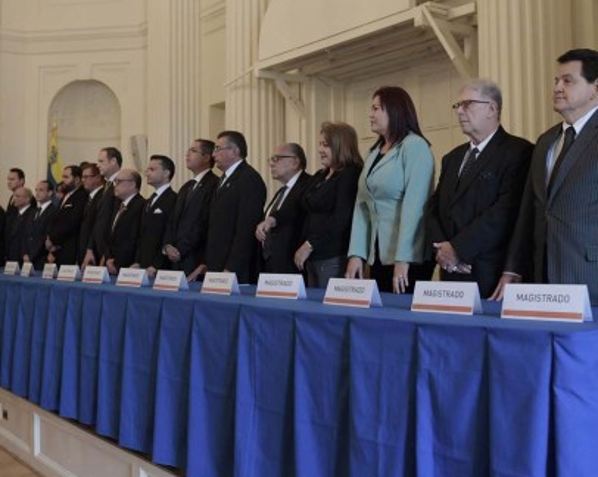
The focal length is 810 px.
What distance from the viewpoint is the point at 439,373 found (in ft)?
5.52

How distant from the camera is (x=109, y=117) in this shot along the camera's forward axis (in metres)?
11.0

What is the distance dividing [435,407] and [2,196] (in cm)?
1005

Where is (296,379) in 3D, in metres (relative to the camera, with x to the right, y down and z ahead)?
(0.00, 0.35, 2.07)

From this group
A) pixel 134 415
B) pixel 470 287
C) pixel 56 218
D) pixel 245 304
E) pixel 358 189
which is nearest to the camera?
pixel 470 287

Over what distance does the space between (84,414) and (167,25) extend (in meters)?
7.22

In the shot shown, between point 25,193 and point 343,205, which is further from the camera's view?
point 25,193

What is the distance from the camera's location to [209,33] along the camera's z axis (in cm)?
962

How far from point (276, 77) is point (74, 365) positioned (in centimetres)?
442

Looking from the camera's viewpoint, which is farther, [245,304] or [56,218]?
[56,218]

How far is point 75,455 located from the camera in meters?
3.55

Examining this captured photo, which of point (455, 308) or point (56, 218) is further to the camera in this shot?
point (56, 218)

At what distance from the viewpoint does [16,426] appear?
431 cm

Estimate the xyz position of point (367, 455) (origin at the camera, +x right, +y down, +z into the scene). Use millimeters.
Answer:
(154, 486, 1840)

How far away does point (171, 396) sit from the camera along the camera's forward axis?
265 cm

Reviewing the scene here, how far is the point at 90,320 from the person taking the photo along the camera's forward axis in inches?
129

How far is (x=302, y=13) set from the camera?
6.76 m

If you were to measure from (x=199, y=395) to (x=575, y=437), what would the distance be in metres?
1.31

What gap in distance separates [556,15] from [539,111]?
64cm

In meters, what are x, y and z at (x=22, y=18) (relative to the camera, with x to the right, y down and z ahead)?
(-3.66, -2.93, 10.98)

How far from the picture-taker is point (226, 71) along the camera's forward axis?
344 inches

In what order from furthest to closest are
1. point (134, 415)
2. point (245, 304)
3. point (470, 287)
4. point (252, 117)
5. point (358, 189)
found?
point (252, 117) > point (358, 189) > point (134, 415) > point (245, 304) > point (470, 287)

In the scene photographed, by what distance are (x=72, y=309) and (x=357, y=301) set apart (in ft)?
5.32
